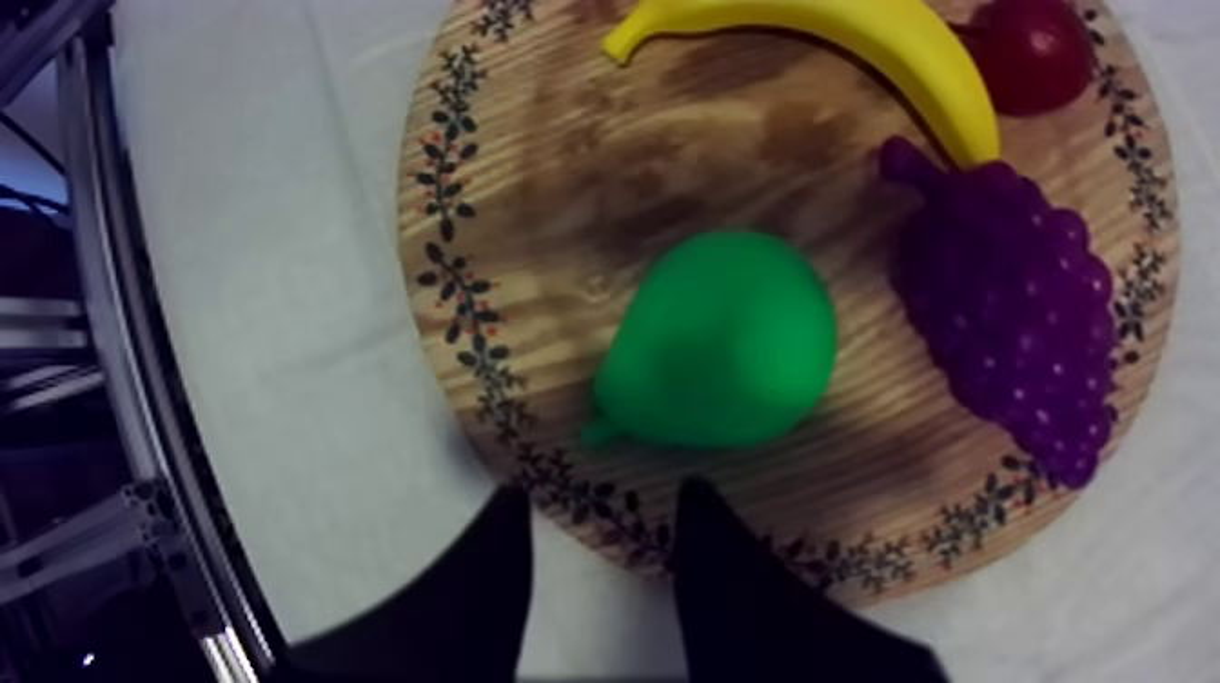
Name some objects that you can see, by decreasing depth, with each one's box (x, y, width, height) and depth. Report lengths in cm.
- round wooden board: [398, 0, 780, 605]; 24.9 cm
- green toy pear: [581, 231, 256, 218]; 19.0 cm
- purple toy grapes: [881, 138, 236, 351]; 18.5 cm

